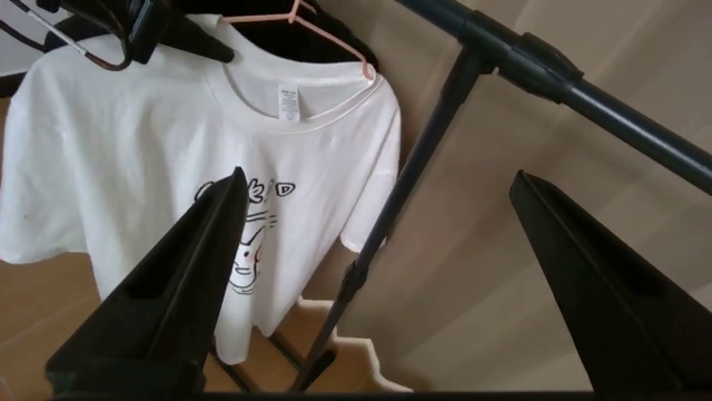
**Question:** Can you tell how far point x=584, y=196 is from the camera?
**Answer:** 52 cm

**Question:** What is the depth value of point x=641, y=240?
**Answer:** 49 cm

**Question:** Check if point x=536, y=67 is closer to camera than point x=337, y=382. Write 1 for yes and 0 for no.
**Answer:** 1

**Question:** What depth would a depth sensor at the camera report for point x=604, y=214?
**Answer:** 51 cm

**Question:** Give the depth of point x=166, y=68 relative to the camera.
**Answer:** 43 cm

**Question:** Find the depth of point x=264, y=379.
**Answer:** 113 cm

